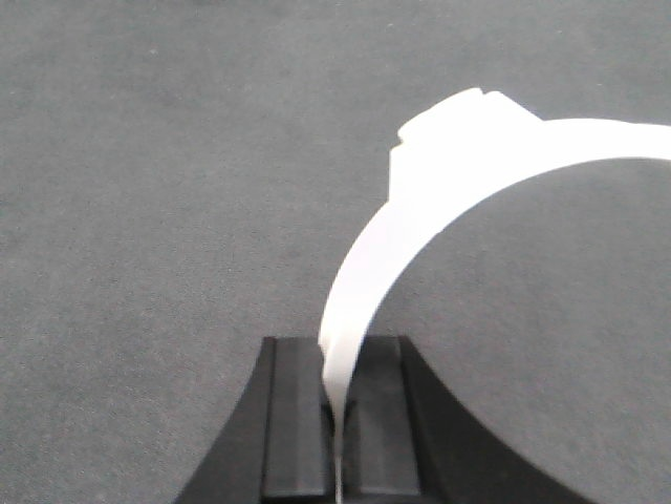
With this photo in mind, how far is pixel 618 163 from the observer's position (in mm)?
431

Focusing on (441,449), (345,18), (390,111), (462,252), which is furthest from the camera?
(345,18)

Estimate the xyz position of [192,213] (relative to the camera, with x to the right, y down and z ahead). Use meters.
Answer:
(-0.114, -0.017, 0.419)

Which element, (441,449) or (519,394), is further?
(519,394)

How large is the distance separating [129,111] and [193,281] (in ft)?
0.70

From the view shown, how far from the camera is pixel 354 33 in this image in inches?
22.17

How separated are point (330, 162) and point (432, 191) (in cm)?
35.4

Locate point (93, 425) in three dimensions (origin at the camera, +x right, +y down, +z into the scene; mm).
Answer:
(-146, 116, 318)

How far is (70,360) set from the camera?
34.5 centimetres

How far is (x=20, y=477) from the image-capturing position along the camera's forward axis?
0.30m

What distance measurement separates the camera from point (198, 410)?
0.32m

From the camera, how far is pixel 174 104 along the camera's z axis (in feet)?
1.65

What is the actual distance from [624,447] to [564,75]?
349 millimetres

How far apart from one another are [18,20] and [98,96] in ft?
0.65

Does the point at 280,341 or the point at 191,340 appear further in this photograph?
the point at 191,340

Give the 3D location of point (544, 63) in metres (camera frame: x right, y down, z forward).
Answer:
(0.209, -0.170, 0.518)

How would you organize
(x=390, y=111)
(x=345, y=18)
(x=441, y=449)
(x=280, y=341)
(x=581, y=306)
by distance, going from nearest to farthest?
(x=441, y=449) < (x=280, y=341) < (x=581, y=306) < (x=390, y=111) < (x=345, y=18)

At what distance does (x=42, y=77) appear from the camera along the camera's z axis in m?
0.54

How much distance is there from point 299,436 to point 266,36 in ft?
1.79

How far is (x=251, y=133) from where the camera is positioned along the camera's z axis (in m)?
0.47

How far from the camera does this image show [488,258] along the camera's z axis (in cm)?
38.3

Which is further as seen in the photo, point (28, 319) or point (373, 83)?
point (373, 83)

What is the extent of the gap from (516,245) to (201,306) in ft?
0.77
